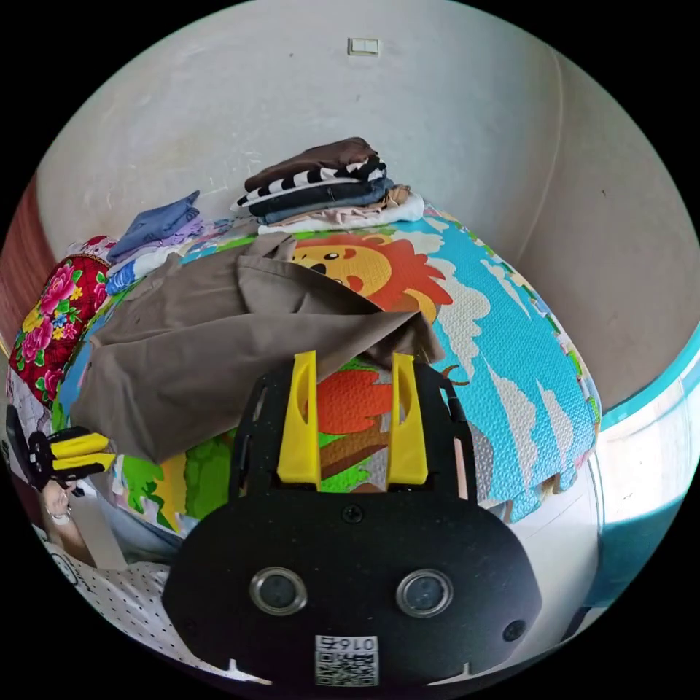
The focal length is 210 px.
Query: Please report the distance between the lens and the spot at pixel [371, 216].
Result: ~43.5 centimetres
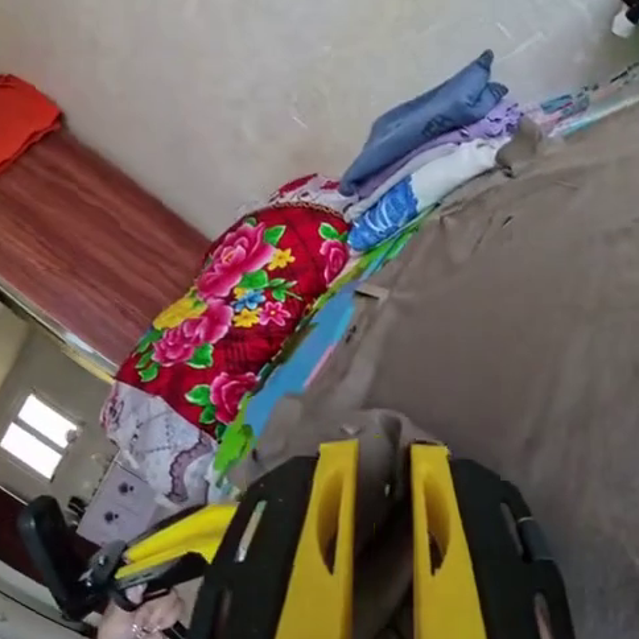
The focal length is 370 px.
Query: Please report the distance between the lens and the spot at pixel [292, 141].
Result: ~111.9 centimetres
